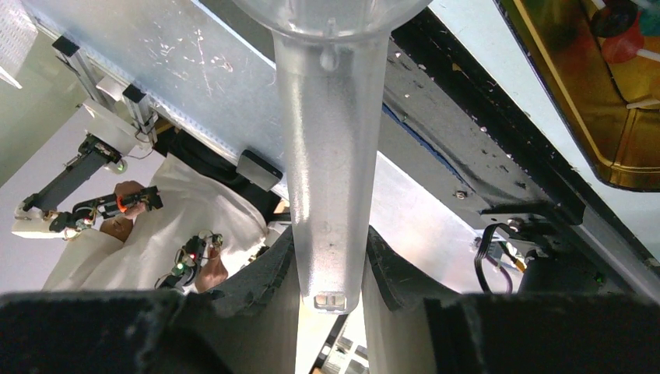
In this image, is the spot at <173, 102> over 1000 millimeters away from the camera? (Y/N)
N

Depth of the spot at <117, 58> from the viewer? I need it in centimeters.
51.6 centimeters

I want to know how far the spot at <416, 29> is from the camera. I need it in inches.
8.4 inches

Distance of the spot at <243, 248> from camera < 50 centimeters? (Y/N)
N

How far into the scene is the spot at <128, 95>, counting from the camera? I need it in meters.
0.595 meters

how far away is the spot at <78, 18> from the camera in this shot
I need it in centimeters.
45.8 centimeters

